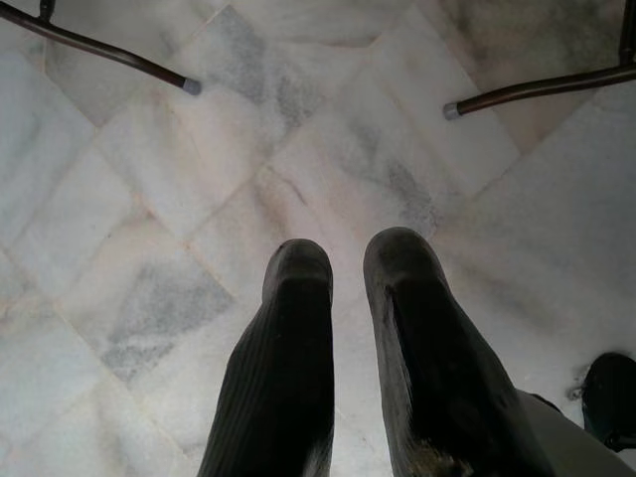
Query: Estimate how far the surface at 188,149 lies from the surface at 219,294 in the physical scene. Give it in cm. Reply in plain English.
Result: Just about 26.5 centimeters.
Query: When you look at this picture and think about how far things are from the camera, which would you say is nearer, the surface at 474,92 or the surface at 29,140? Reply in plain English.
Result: It's the surface at 474,92.
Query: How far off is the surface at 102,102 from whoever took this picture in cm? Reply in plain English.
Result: The surface at 102,102 sits about 77.4 centimeters away.
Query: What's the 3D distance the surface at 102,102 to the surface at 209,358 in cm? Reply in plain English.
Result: Estimated: 51.6 centimeters.
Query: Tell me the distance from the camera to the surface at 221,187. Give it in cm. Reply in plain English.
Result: 72.0 centimeters.
